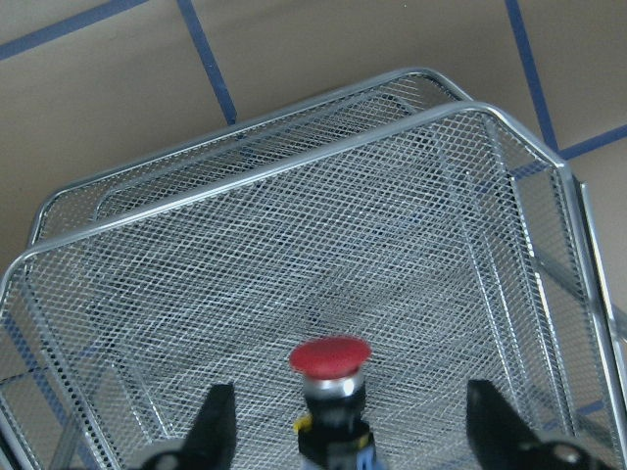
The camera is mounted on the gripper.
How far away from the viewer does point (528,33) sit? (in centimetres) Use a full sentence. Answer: Along the camera's viewing axis, point (528,33) is 35.4 cm out.
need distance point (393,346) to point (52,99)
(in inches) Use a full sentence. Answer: distance from point (393,346) to point (52,99) is roughly 12.2 in
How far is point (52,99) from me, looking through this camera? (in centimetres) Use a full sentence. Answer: Seen from the camera, point (52,99) lies at a depth of 34.2 cm.
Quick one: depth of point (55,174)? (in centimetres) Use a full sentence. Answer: The estimated depth of point (55,174) from the camera is 35.2 cm.
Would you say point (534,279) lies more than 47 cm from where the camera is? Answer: No
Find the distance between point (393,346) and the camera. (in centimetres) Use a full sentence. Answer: Measured from the camera, point (393,346) is 30.5 cm away.
